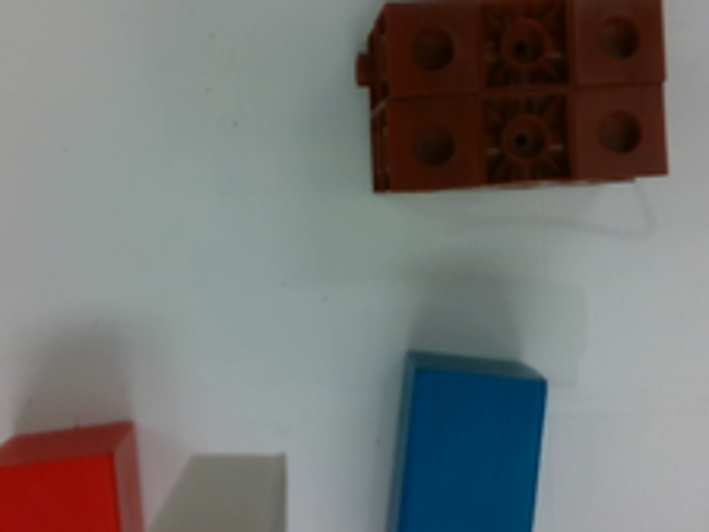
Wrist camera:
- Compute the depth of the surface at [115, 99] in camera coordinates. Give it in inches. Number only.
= 8.9
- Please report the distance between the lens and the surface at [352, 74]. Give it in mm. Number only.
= 230
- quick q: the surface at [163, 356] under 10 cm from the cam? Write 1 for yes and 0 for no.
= 0
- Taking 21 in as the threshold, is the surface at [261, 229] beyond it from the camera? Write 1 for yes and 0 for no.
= 0
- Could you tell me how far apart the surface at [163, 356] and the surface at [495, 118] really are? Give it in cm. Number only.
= 9.6
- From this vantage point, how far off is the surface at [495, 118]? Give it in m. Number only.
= 0.197
